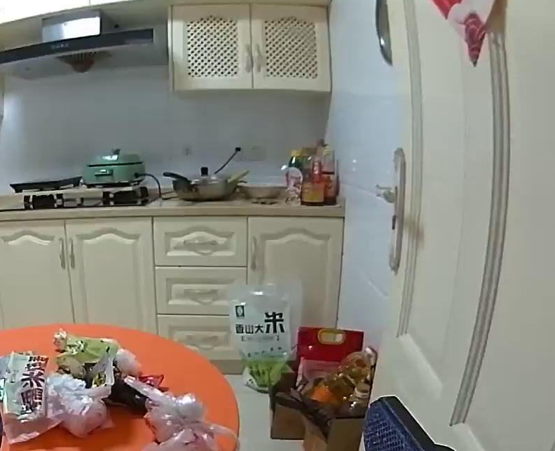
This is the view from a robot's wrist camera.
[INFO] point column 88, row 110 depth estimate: 2.143 m
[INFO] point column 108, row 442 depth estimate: 0.403 m
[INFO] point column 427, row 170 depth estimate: 0.707 m
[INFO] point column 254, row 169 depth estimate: 2.284 m
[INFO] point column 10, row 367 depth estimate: 0.457 m
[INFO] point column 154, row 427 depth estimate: 0.423 m
